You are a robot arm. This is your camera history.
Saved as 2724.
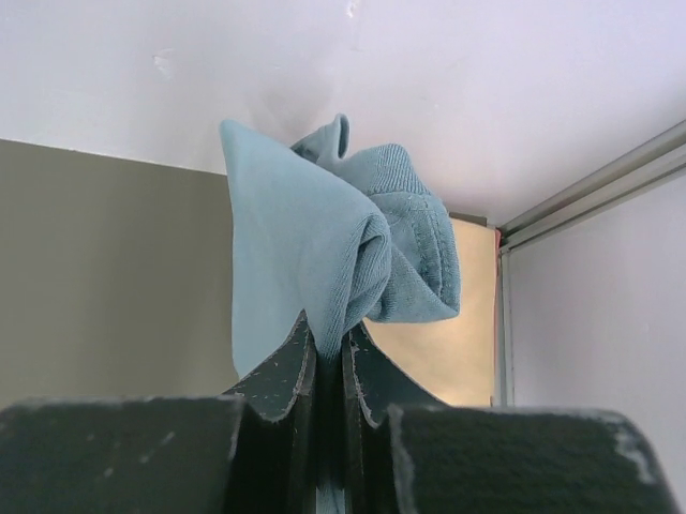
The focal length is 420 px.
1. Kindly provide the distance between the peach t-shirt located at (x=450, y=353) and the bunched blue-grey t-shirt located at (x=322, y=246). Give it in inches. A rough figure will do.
14 in
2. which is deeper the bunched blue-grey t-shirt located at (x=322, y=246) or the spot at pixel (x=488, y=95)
The spot at pixel (x=488, y=95)
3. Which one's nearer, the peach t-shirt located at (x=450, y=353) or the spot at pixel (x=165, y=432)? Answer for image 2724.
The spot at pixel (x=165, y=432)
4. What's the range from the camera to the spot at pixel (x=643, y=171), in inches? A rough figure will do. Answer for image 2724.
15 in
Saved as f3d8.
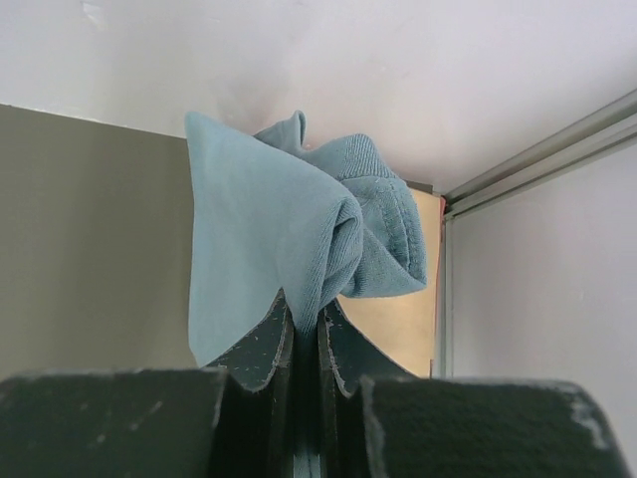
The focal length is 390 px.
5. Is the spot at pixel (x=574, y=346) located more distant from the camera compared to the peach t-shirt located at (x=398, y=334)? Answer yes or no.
No
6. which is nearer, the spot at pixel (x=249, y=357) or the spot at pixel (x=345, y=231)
The spot at pixel (x=249, y=357)
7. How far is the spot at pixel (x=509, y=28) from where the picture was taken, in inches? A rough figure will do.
10 in
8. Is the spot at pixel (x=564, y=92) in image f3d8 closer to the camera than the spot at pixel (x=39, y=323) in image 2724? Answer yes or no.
Yes
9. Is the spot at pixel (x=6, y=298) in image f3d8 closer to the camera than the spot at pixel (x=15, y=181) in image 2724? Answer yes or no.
Yes
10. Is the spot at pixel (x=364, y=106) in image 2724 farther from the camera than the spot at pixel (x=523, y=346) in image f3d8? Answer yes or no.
No
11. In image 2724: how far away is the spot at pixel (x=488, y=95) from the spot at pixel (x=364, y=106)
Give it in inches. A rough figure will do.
4 in
